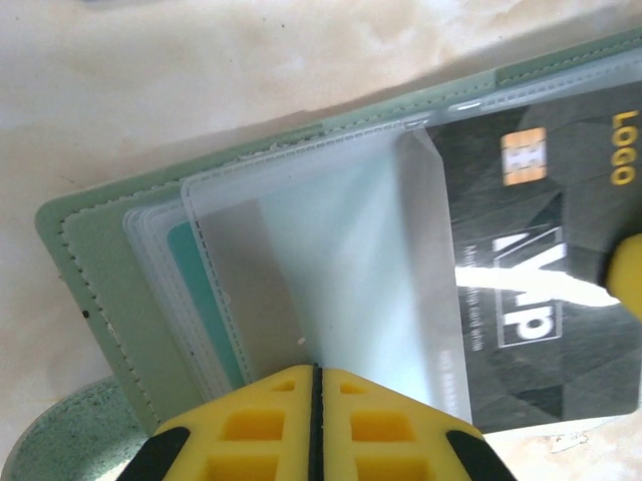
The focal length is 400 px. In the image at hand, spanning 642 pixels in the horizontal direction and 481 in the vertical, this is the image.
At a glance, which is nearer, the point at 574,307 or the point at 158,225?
the point at 158,225

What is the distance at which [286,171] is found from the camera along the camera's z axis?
0.077 m

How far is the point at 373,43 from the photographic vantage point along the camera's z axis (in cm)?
8.4

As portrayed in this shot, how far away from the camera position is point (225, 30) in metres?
0.076

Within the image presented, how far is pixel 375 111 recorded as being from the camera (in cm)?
8.5

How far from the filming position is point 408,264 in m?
0.090

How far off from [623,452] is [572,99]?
0.143 meters

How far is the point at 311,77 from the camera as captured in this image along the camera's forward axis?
82 millimetres

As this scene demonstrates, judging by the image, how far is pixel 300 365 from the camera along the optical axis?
0.091m

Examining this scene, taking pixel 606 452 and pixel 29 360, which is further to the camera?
pixel 606 452

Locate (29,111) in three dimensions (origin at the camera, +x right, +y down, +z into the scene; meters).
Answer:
(-0.052, -0.024, 0.071)

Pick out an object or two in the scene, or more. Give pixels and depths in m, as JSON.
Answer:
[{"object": "dark grey card", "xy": [542, 252], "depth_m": 0.096}, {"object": "top sleeve", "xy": [331, 261], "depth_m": 0.085}]

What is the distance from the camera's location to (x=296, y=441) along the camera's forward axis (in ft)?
0.200

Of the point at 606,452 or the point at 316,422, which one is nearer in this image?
the point at 316,422

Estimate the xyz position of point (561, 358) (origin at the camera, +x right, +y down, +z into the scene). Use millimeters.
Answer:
(68, 31, 107)

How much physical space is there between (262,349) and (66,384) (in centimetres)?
4.4

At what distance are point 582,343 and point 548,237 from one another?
1.38 inches

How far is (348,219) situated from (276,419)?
4.1 cm
